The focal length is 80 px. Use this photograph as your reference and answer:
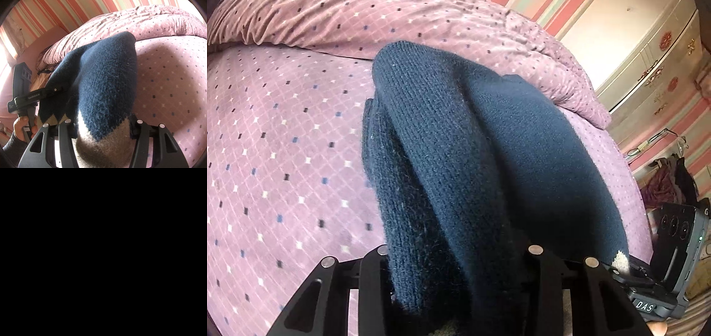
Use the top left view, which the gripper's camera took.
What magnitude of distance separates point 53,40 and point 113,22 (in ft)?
3.998

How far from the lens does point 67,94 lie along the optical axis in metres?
0.163

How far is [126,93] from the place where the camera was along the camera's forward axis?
8.1 centimetres

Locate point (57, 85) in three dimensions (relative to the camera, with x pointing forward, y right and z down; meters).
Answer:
(0.160, -0.105, 0.002)

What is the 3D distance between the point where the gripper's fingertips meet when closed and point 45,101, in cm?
12.3

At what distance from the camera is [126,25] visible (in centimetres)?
31.7

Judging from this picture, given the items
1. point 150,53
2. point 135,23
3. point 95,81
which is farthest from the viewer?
point 135,23

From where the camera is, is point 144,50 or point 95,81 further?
point 144,50

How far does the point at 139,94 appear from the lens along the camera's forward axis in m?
0.201

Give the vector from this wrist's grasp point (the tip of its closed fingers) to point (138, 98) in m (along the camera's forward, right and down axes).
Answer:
(0.065, 0.091, 0.000)

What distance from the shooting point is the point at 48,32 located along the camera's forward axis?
3.111 feet

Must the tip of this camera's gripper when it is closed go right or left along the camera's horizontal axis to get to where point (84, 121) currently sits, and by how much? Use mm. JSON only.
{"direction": "left", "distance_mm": 21}

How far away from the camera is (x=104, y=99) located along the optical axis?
79 millimetres

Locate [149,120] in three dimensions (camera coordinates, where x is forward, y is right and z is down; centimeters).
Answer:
(15.0, 10.7, 8.2)

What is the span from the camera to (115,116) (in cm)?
7.2

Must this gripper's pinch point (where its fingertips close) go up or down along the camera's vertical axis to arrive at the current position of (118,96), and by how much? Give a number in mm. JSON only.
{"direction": "up", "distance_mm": 25}

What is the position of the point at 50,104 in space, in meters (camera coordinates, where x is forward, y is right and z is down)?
(0.138, -0.114, 0.040)

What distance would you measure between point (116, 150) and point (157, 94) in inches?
7.03

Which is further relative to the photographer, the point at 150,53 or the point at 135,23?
the point at 135,23

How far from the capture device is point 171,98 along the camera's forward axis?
0.146m

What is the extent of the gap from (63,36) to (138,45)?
150.0 centimetres

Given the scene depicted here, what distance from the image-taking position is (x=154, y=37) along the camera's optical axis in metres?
0.302

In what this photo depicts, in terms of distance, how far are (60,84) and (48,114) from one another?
0.072m

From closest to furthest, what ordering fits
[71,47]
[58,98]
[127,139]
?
[127,139] → [58,98] → [71,47]

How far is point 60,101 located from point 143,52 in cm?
33.0

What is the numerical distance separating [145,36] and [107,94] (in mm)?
401

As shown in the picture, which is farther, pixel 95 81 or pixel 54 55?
pixel 54 55
